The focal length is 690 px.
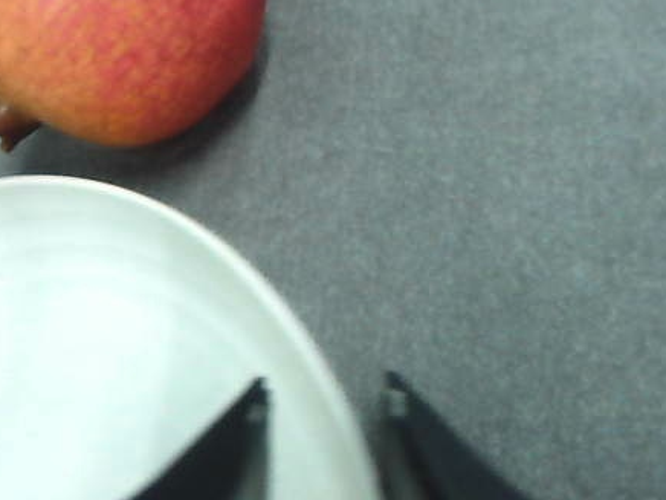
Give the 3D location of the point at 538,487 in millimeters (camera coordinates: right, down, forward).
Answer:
(40, 47, 139)

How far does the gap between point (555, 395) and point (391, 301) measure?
41 mm

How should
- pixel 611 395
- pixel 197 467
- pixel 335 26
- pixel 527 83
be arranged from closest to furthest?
1. pixel 197 467
2. pixel 611 395
3. pixel 527 83
4. pixel 335 26

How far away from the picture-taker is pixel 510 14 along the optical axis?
17.8cm

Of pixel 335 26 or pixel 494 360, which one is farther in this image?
pixel 335 26

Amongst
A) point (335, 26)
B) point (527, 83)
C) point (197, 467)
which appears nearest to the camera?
point (197, 467)

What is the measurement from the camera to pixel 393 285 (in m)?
0.16

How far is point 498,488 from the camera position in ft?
0.29

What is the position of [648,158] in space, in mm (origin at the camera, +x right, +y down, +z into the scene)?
(70, -20, 154)

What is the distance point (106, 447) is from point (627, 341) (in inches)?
4.79

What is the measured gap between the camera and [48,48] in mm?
149

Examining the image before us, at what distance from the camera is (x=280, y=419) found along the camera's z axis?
0.15 m

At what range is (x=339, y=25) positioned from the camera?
19.6 centimetres

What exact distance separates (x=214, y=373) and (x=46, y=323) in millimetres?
52

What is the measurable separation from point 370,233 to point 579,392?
60 mm

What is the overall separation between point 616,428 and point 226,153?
120mm

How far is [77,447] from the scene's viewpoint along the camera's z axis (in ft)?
0.57

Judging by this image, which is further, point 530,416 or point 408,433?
point 530,416

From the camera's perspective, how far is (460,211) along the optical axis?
165mm

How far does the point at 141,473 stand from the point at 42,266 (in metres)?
0.06

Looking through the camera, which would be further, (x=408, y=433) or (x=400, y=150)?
(x=400, y=150)

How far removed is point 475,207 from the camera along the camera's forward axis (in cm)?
16.4

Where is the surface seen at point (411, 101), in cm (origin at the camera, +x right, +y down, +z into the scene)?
(2.0, -3.9, 18.0)
